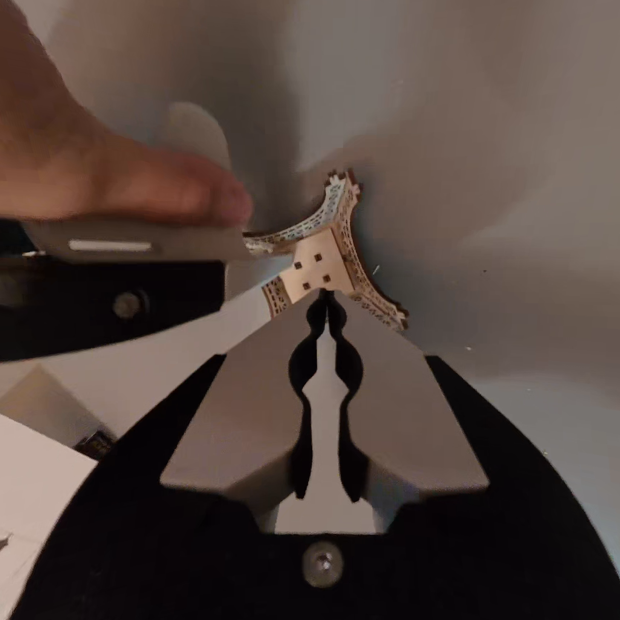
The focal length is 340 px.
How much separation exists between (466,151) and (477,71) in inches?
1.09

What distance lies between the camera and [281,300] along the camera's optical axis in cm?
17.7

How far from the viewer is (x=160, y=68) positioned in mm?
158

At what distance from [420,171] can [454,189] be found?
0.02 metres

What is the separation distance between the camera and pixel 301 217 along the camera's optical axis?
0.17m

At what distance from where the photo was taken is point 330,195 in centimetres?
14.1

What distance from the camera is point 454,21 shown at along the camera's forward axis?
13.2 cm

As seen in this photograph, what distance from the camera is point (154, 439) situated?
73 millimetres

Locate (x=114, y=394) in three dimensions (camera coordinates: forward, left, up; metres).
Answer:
(0.238, 0.132, -0.058)

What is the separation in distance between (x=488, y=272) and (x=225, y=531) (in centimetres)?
15.6

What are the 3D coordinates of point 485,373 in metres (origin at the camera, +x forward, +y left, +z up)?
(0.182, -0.097, -0.035)

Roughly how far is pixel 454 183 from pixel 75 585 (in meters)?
0.17

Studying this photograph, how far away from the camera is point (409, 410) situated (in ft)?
0.26

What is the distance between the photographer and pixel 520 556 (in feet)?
0.17

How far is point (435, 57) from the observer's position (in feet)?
0.45

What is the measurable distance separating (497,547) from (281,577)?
3.5 cm

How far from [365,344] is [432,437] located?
0.115ft

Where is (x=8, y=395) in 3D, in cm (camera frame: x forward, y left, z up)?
(25.7, 21.7, -6.3)
